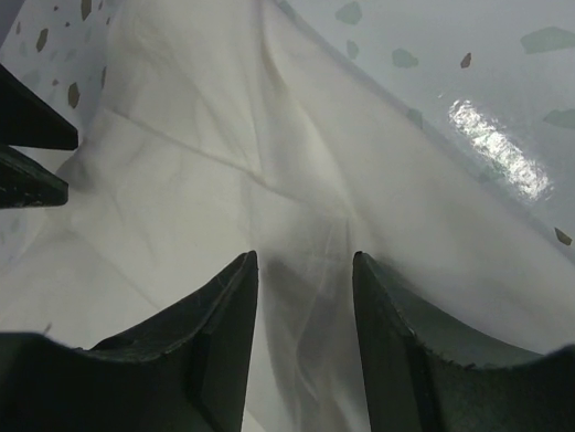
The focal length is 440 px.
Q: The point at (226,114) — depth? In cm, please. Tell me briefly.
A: It's roughly 19.4 cm from the lens.
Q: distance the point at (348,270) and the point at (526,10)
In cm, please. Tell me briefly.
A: Straight line: 10.3 cm.
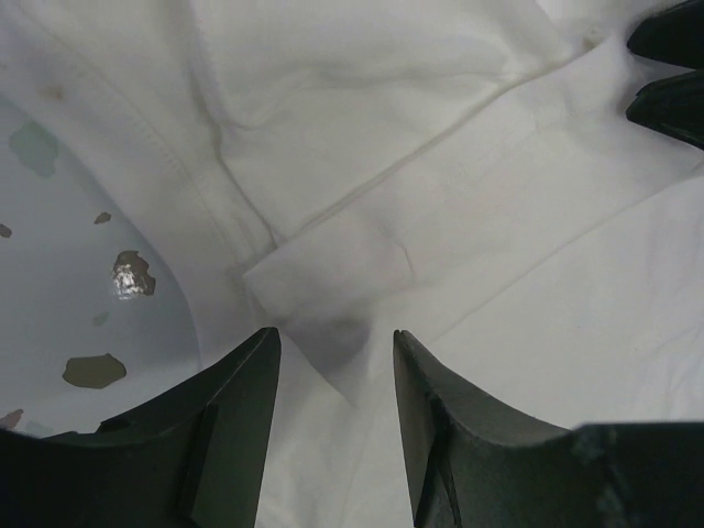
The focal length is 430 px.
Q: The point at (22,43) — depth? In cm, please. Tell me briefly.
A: It's roughly 11.4 cm from the lens.
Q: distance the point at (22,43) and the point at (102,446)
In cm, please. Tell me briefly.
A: Straight line: 12.3 cm.
